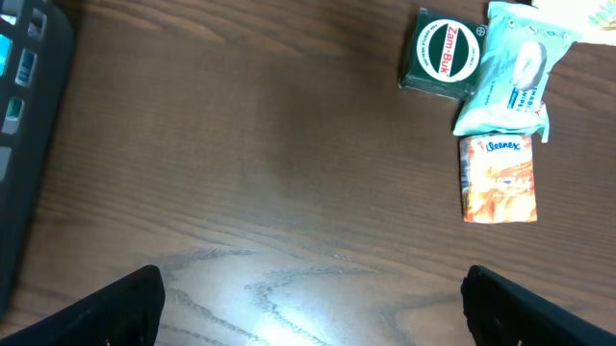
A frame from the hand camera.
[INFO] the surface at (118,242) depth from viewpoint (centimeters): 27.4
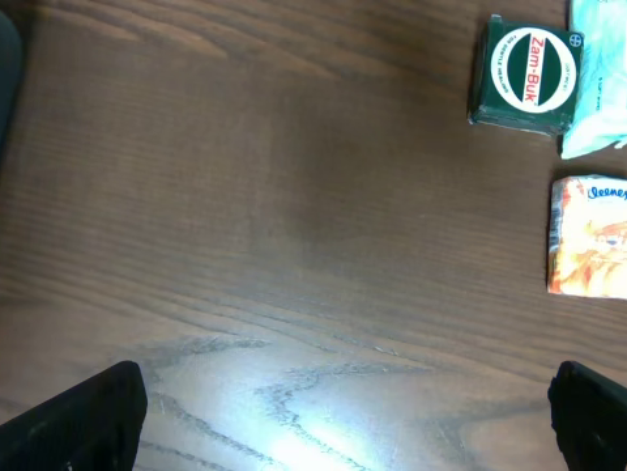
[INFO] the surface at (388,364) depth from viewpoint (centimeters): 27.3
